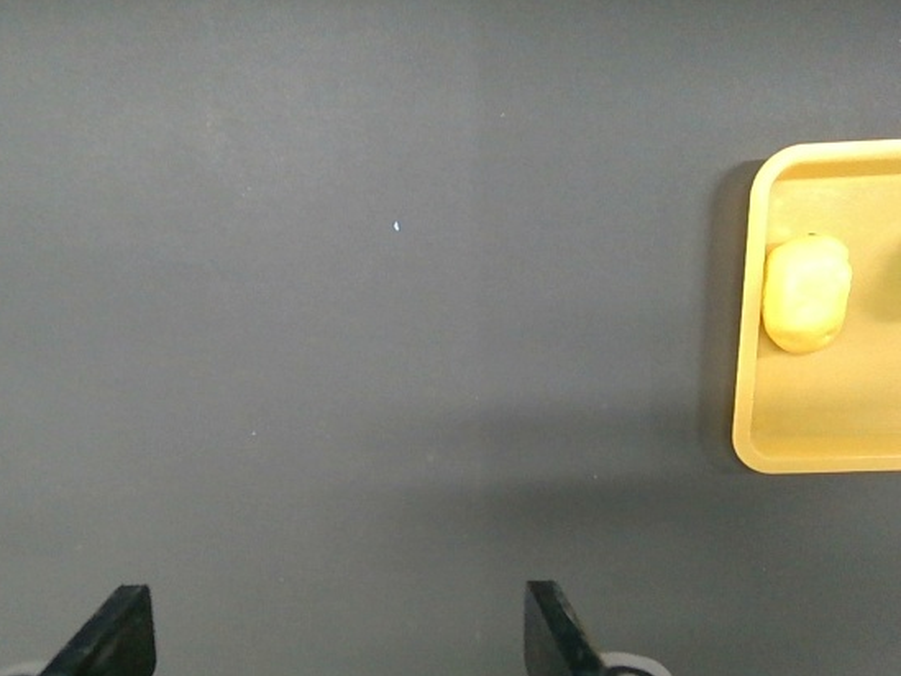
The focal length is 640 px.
Operator: Picture the camera frozen in place: which way must the potato move to reach the horizontal centre of the image?
Robot: left
Operator: Say right or left: which way should the tray at (750, 312) move to be centred horizontally in this photo?
Robot: left
